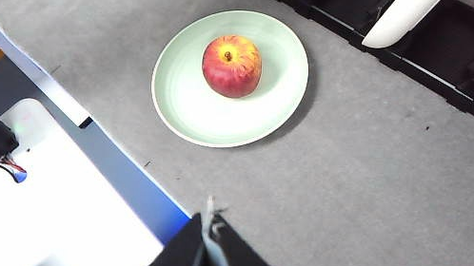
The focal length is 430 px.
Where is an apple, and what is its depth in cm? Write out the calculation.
Pixel: (231, 57)
Endpoints: (231, 35), (231, 97)
Span in the image = 97 - 35 = 62 px
Actual span ≈ 7.3 cm
Depth = focal length * actual span / span in the image = 430 * 7.3 / 62 = 50.6 cm
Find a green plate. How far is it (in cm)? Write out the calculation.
Pixel: (210, 119)
Endpoints: (152, 91), (307, 66)
Span in the image = sqrt((307 - 152)^2 + (91 - 66)^2) = 157 px
Actual span ≈ 19.8 cm
Depth = focal length * actual span / span in the image = 430 * 19.8 / 157 = 54.2 cm
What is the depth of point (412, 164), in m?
0.471
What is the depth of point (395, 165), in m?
0.475
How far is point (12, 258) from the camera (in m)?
0.524
